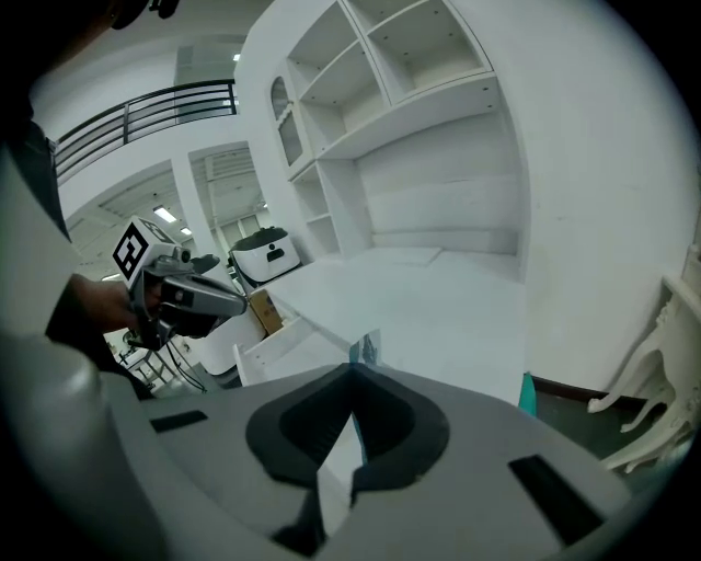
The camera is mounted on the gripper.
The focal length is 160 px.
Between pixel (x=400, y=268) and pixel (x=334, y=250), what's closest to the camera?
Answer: Pixel (x=400, y=268)
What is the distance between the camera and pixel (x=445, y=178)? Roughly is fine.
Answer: About 53 cm
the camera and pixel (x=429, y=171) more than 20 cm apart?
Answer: Yes
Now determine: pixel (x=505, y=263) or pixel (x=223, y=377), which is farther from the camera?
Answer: Pixel (x=223, y=377)
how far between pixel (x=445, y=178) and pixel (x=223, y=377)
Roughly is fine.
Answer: About 195 cm
